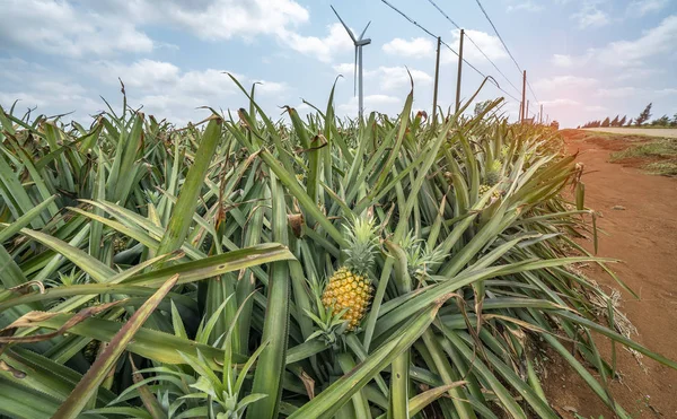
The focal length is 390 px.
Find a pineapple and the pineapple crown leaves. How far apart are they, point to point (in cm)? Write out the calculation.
Pineapple: at (353, 277), depth ~ 88.7 cm
Pineapple crown leaves: at (360, 245), depth ~ 91.4 cm
Gap in the image plane ~ 7.2 cm
Depth gap = 91.4 - 88.7 = 2.7 cm
Distance = sqrt(gap in the image plane**2 + depth gap**2) = sqrt(7.2**2 + 2.7**2) = 7.7 cm
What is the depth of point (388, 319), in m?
0.889
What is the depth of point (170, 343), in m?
0.631
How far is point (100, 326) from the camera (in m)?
0.636
